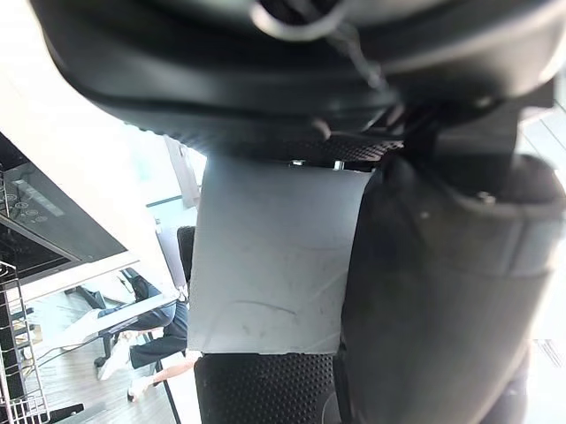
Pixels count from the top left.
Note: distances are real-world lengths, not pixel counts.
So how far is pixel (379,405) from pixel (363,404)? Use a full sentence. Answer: The real-world distance between pixel (379,405) and pixel (363,404) is approximately 0.5cm.
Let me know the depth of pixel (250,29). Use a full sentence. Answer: From the look of it, pixel (250,29) is 3.9cm from the camera.
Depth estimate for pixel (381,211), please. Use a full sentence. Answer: Pixel (381,211) has a depth from the camera of 5.7cm.
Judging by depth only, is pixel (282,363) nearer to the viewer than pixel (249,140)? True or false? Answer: false
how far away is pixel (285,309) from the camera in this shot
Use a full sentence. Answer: In this image, the depth of pixel (285,309) is roughly 7.6cm.
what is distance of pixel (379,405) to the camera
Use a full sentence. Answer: The z-distance from the camera to pixel (379,405) is 6.3cm.
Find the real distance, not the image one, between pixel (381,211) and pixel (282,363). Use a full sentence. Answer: The direct distance between pixel (381,211) and pixel (282,363) works out to 8.2cm.
